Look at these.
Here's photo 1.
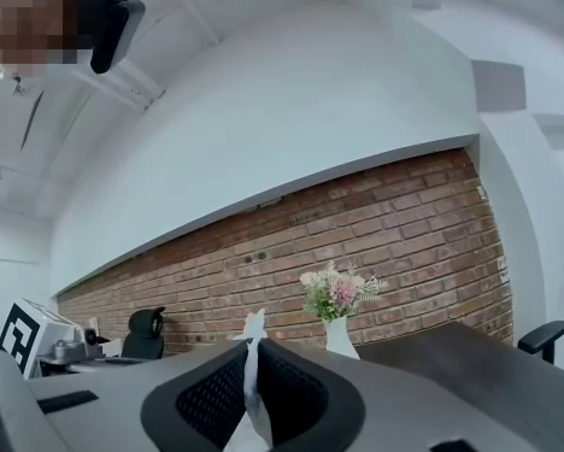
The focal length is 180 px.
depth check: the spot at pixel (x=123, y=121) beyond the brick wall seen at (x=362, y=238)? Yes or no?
yes

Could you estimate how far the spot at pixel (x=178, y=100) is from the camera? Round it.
112 centimetres

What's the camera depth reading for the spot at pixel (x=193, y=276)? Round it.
88 centimetres

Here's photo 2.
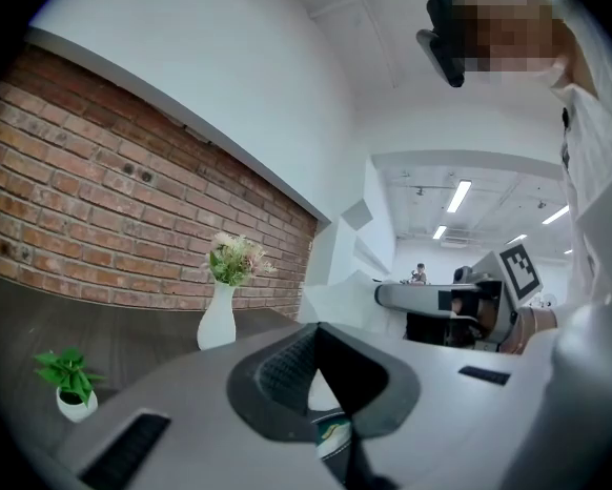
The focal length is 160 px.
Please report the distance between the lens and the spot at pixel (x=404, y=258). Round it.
526 centimetres

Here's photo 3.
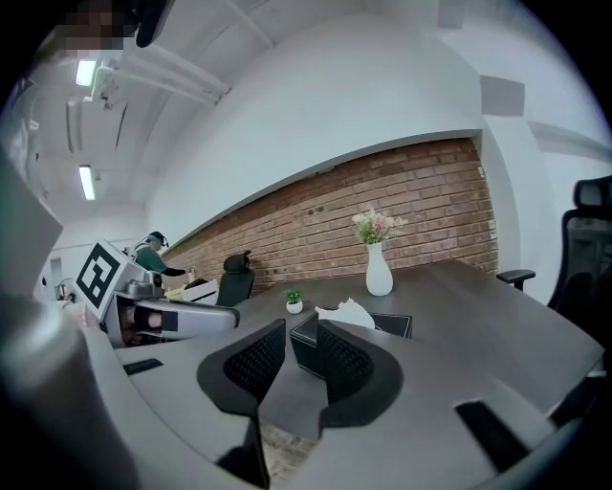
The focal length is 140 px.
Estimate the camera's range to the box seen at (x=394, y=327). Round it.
20 centimetres

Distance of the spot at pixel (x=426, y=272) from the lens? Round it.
57 centimetres

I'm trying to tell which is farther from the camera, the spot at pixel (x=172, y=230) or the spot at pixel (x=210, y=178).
the spot at pixel (x=172, y=230)

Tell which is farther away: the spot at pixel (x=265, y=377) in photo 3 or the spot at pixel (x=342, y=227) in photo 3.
the spot at pixel (x=342, y=227) in photo 3

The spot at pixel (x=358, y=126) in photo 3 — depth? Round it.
61 centimetres

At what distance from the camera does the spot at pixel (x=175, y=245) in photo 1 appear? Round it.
97 centimetres

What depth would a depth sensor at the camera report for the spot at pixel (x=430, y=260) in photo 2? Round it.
473 centimetres

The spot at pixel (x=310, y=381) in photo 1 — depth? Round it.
6 centimetres

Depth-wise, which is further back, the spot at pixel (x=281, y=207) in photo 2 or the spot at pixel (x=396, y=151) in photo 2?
the spot at pixel (x=396, y=151) in photo 2

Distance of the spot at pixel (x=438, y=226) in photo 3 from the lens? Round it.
62 centimetres

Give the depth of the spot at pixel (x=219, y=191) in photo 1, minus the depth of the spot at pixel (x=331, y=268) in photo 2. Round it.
-34 centimetres

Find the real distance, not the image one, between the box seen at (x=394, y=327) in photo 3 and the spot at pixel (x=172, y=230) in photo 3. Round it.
256 centimetres

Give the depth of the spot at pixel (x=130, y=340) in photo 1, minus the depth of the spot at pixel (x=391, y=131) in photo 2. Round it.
-50 centimetres

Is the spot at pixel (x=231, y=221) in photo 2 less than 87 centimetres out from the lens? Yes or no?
yes

